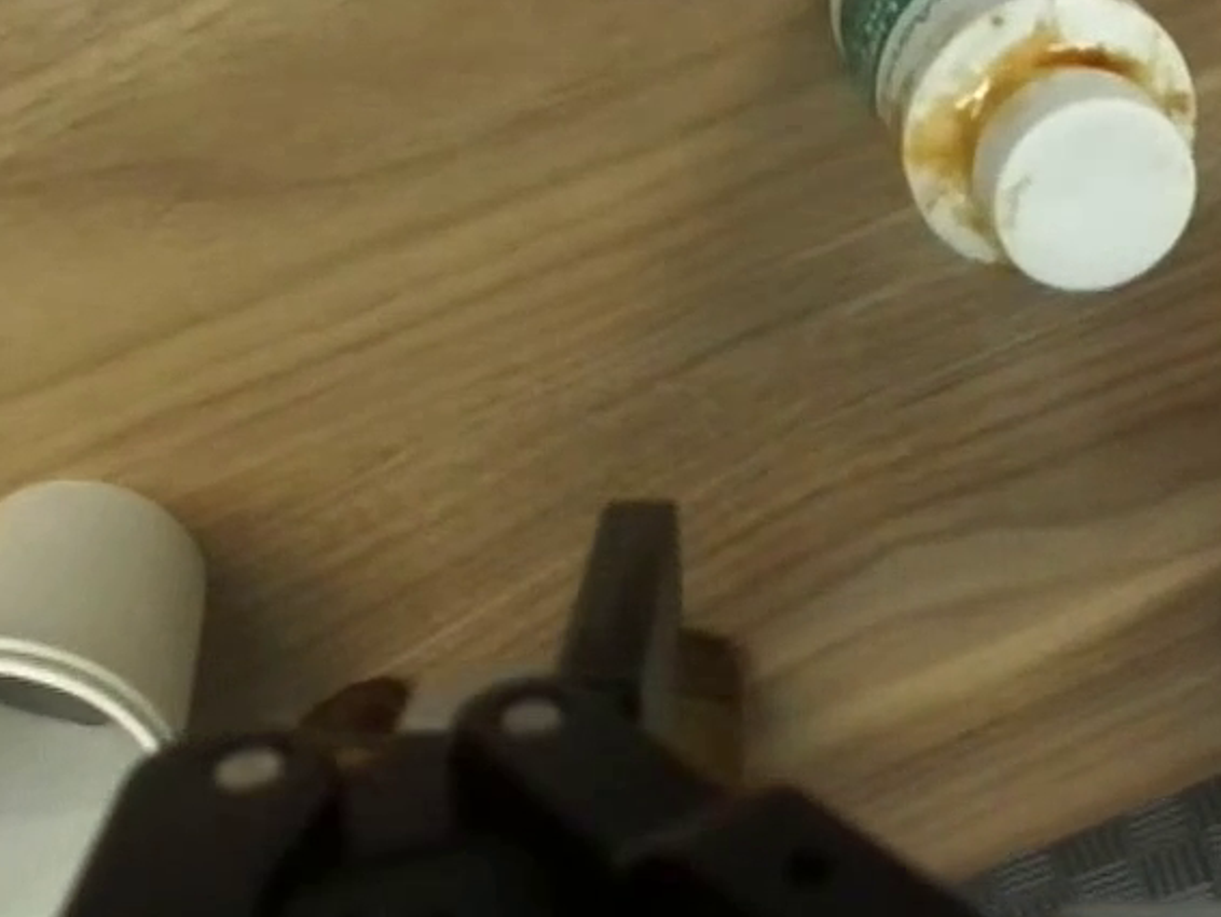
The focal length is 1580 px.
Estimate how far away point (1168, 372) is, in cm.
32.7
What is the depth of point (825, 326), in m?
0.311
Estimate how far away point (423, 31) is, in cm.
27.5
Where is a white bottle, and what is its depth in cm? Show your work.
Pixel: (1019, 70)
Opposite edges: (900, 147), (1149, 15)
Apparent span = sqrt((1149 - 900)^2 + (147 - 15)^2) = 282 px
True span ≈ 3.8 cm
Distance from the camera = focal length * true span / apparent span = 1580 * 3.8 / 282 = 21.3 cm
